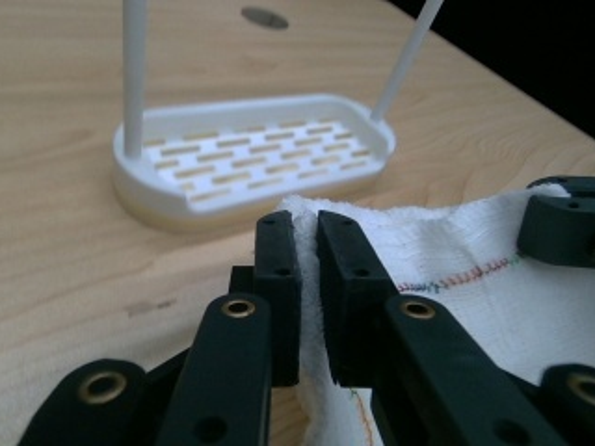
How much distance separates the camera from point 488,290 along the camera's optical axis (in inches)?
4.79

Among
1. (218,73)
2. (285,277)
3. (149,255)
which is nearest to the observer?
(285,277)

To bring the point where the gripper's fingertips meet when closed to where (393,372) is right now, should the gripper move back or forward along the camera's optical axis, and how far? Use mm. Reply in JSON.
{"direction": "back", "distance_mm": 45}

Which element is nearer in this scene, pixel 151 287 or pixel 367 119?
pixel 151 287

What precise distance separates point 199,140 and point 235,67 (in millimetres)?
123

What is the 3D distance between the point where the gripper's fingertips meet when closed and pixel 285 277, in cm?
3.8

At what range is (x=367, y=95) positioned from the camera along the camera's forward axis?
1.143 ft

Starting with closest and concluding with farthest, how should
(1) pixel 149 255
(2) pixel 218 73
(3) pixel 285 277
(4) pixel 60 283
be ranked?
(3) pixel 285 277 → (4) pixel 60 283 → (1) pixel 149 255 → (2) pixel 218 73

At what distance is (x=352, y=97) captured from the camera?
33.8 centimetres

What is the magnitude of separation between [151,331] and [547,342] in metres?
0.13

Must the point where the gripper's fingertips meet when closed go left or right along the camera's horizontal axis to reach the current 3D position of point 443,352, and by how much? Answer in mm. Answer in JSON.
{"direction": "right", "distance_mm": 21}

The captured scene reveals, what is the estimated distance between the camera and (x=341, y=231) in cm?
9.4

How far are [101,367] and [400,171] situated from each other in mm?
251

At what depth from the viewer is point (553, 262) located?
0.408 ft

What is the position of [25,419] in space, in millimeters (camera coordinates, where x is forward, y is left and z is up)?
(118, 85, -61)

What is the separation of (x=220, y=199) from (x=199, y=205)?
1.1cm

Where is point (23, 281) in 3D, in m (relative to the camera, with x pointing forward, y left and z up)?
(0.147, 0.106, -0.023)

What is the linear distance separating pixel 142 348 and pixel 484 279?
0.12 m

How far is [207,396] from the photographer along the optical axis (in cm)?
5.1

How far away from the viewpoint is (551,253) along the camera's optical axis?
0.412 feet

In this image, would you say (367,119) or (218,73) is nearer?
(367,119)

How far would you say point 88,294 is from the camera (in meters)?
0.15

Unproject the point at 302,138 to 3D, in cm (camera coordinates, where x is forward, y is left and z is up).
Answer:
(25.0, -0.2, 5.2)

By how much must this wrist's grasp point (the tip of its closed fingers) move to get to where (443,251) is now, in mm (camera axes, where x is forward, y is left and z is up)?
(12, -44, -1)

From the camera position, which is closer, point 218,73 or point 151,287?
point 151,287

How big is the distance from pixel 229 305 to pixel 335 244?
2.9 cm

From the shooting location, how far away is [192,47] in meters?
0.32
